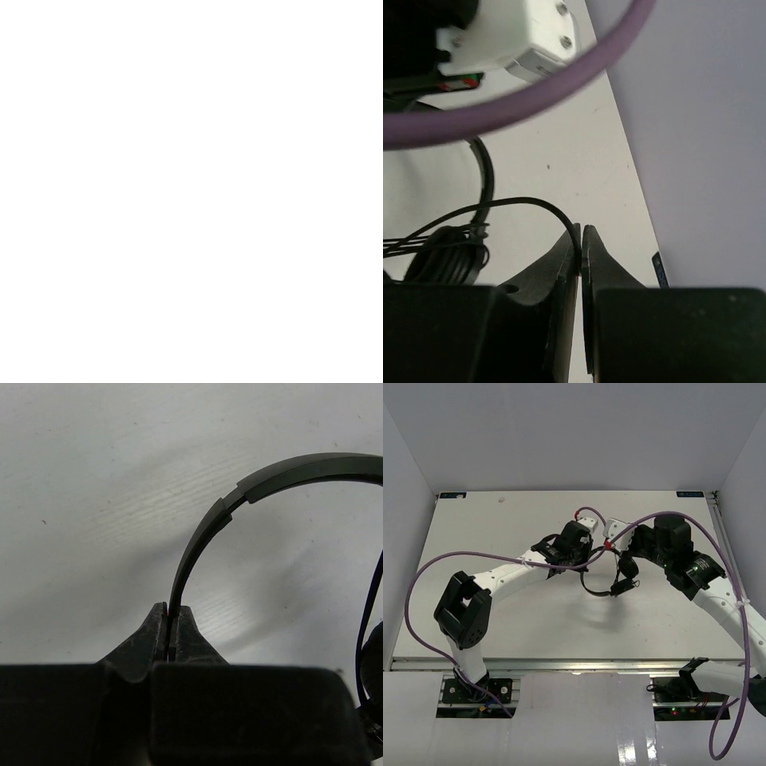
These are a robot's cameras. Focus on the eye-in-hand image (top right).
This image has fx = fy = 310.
Estimate, in the real 3D scene, the distance from the point at x=390, y=87 to the point at x=536, y=184. I need it in cm. 32.0
Estimate, in the real 3D scene, the distance from the point at x=762, y=155 to the point at x=681, y=333. I need it in cm. 54.5
Estimate, in the real 3D scene, the distance from the point at x=546, y=148 to the point at x=723, y=222. I need it in cm. 35.8
farther from camera: the point at x=681, y=333 than the point at x=762, y=155? Reply YES or NO. NO
closer one? the point at x=674, y=346 / the point at x=723, y=222 point at x=674, y=346
Compute the depth of the point at x=546, y=148 in camera coordinates. I need it in cm. 50.2
How far is the point at x=536, y=184 from where the picture was taken, in cm? 48.3
Estimate depth: the point at x=390, y=87. I need it in cm. 16.9
